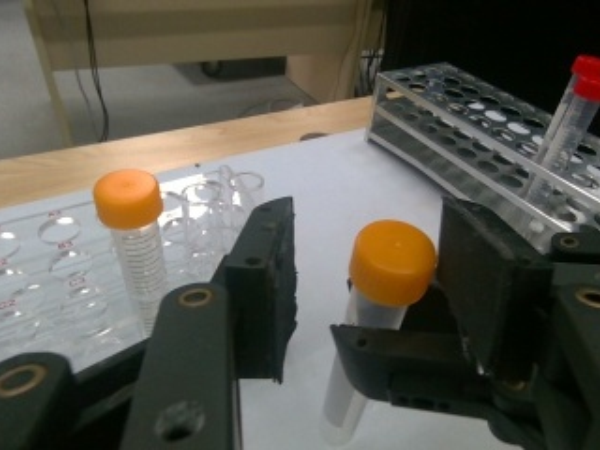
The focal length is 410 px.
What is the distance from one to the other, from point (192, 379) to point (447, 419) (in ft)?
0.659

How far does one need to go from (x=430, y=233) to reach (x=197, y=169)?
20.5cm

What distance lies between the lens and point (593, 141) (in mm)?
323

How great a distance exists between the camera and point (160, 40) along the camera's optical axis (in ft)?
4.497

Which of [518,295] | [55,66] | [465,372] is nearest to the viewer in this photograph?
[518,295]

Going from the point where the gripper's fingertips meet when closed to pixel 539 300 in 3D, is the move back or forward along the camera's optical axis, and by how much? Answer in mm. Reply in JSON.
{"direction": "back", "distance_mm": 42}

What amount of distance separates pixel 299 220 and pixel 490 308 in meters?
0.252

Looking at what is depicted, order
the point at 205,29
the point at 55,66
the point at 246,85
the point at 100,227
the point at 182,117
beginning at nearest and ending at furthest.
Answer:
1. the point at 100,227
2. the point at 55,66
3. the point at 205,29
4. the point at 182,117
5. the point at 246,85

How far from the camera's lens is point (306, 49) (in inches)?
64.64

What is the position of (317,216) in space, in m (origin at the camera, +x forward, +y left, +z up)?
(0.330, -0.015, 0.007)

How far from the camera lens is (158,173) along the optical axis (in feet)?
1.160

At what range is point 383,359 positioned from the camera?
103 millimetres

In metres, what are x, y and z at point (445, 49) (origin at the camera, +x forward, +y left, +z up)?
(1.272, -0.466, 0.562)

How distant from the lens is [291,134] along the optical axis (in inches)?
18.45

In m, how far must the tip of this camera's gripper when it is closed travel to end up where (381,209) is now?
0.241

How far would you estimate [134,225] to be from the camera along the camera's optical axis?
0.466 feet

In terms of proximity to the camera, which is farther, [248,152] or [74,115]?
[74,115]

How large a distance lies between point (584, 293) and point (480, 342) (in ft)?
0.072

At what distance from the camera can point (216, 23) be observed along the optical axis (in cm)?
142.5

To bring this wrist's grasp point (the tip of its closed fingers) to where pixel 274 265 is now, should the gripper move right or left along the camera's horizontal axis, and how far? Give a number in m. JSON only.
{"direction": "left", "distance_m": 0.022}

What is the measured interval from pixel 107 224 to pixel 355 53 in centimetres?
175.7

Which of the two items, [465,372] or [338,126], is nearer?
[465,372]

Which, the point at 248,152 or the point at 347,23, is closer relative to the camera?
the point at 248,152

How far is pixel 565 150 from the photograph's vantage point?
0.277 m

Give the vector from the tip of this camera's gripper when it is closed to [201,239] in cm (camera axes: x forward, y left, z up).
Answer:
(8.7, 6.4, -0.5)

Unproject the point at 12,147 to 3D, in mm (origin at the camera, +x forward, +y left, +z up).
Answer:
(1547, 1048, 285)
